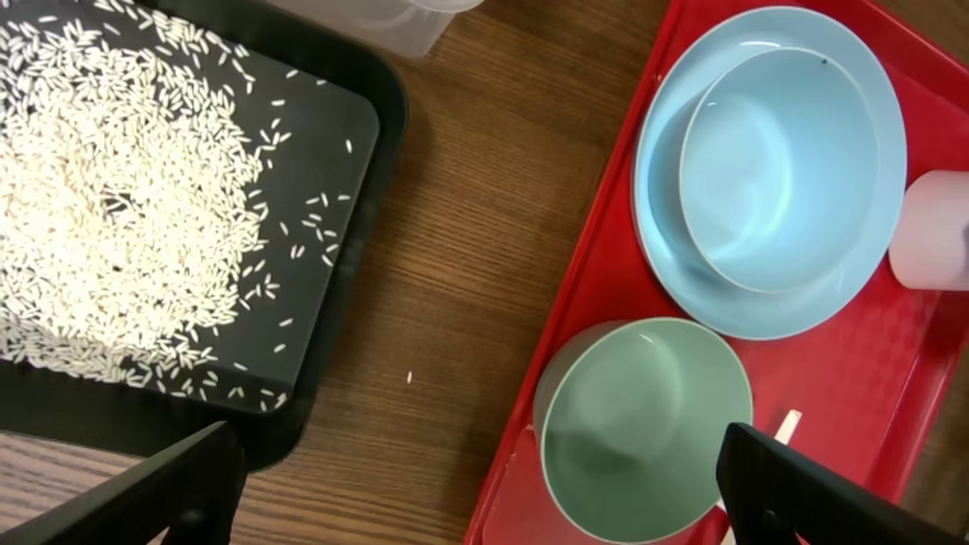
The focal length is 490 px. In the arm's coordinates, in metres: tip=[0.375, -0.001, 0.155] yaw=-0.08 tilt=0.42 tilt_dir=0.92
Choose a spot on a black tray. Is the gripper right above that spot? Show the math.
Black tray: at (123, 418)
Going straight down, the gripper lands at: (407, 306)
Offset right in the image ≈ -0.125 m
Offset up in the image ≈ -0.043 m
Image right, in the arm's axes = (cos(yaw), sin(yaw)) = (cos(-0.08), sin(-0.08)) = (0.997, -0.080)
Image up, in the arm's axes = (-sin(yaw), cos(yaw)) = (0.080, 0.997)
Move = offset right · image right + offset up · image up = -0.125 · (0.997, -0.080) + (-0.043) · (0.080, 0.997) = (-0.128, -0.033) m
Target = tip + move = (0.375, -0.001) + (-0.128, -0.033) = (0.247, -0.034) m
Distance to move = √((-0.128)² + (-0.033)²) = 0.132 m
Lined up (within 0.02 m)? 0.132 ≥ 0.02, so no
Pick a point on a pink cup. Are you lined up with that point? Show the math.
Pink cup: at (930, 242)
Going straight down, the gripper lands at: (407, 306)
Offset right in the image ≈ 0.307 m
Offset up in the image ≈ 0.036 m
Image right, in the arm's axes = (cos(yaw), sin(yaw)) = (cos(-0.08), sin(-0.08)) = (0.997, -0.080)
Image up, in the arm's axes = (-sin(yaw), cos(yaw)) = (0.080, 0.997)
Move = offset right · image right + offset up · image up = 0.307 · (0.997, -0.080) + 0.036 · (0.080, 0.997) = (0.309, 0.011) m
Target = tip + move = (0.375, -0.001) + (0.309, 0.011) = (0.684, 0.010) m
Distance to move = √(0.309² + 0.011²) = 0.309 m
Lined up (within 0.02 m)? 0.309 ≥ 0.02, so no
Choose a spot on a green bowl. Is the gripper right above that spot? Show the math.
Green bowl: at (644, 386)
Going straight down, the gripper lands at: (407, 306)
Offset right in the image ≈ 0.139 m
Offset up in the image ≈ -0.051 m
Image right, in the arm's axes = (cos(yaw), sin(yaw)) = (cos(-0.08), sin(-0.08)) = (0.997, -0.080)
Image up, in the arm's axes = (-sin(yaw), cos(yaw)) = (0.080, 0.997)
Move = offset right · image right + offset up · image up = 0.139 · (0.997, -0.080) + (-0.051) · (0.080, 0.997) = (0.135, -0.062) m
Target = tip + move = (0.375, -0.001) + (0.135, -0.062) = (0.510, -0.063) m
Distance to move = √(0.135² + (-0.062)²) = 0.149 m
Lined up (within 0.02 m)? 0.149 ≥ 0.02, so no
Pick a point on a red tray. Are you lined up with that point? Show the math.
Red tray: at (863, 370)
Going straight down, the gripper lands at: (407, 306)
Offset right in the image ≈ 0.312 m
Offset up in the image ≈ -0.053 m
Image right, in the arm's axes = (cos(yaw), sin(yaw)) = (cos(-0.08), sin(-0.08)) = (0.997, -0.080)
Image up, in the arm's axes = (-sin(yaw), cos(yaw)) = (0.080, 0.997)
Move = offset right · image right + offset up · image up = 0.312 · (0.997, -0.080) + (-0.053) · (0.080, 0.997) = (0.307, -0.078) m
Target = tip + move = (0.375, -0.001) + (0.307, -0.078) = (0.682, -0.079) m
Distance to move = √(0.307² + (-0.078)²) = 0.317 m
Lined up (within 0.02 m)? 0.317 ≥ 0.02, so no
